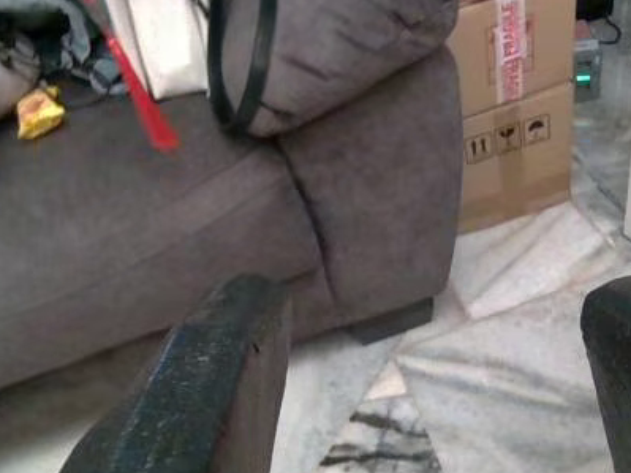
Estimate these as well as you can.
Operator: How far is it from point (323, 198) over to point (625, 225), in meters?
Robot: I get 0.522 meters.
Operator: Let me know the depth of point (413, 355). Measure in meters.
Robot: Depth: 0.929 meters.
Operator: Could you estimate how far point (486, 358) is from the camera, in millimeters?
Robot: 895 millimeters.
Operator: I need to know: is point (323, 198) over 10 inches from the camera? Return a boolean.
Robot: true
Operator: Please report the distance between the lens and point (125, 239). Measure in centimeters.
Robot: I'd estimate 71.4 centimeters.
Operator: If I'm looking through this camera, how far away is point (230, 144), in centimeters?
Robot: It's about 71.7 centimeters away.
